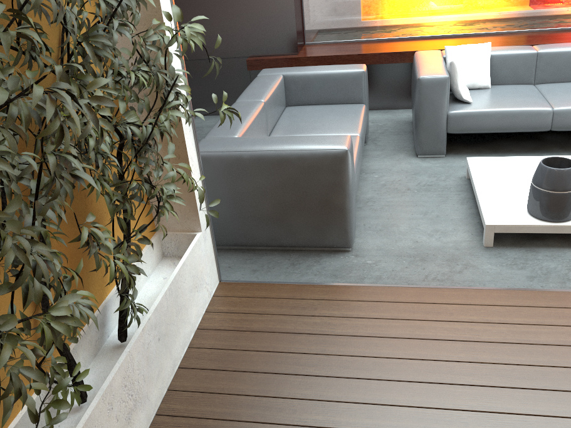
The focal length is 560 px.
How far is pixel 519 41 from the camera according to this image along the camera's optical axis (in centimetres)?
516

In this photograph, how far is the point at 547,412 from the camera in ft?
7.02

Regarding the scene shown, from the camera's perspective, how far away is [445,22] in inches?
220

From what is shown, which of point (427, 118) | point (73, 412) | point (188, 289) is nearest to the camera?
point (73, 412)

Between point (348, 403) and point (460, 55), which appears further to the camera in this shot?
point (460, 55)

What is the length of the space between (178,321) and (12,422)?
2.81 feet

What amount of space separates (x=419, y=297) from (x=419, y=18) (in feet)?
12.3

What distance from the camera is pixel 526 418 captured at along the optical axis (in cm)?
212

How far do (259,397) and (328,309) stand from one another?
0.65 m

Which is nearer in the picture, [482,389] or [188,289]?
[482,389]

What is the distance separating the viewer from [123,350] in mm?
2307

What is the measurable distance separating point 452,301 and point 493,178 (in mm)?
1234

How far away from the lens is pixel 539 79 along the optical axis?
15.3ft

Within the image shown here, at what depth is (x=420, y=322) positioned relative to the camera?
267cm

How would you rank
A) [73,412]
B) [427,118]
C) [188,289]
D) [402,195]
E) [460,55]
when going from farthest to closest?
[460,55]
[427,118]
[402,195]
[188,289]
[73,412]

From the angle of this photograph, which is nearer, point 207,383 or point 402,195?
point 207,383

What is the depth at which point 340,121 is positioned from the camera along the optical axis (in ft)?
13.9

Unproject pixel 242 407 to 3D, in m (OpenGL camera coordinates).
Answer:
(-0.18, -0.80, -2.30)

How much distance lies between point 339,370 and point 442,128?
2.50m

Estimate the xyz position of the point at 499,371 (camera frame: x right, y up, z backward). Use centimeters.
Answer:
(90, -66, -234)

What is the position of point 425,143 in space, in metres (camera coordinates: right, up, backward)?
(1.10, 0.56, -4.38)

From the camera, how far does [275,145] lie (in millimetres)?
3113

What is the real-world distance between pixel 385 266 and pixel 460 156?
5.53 ft
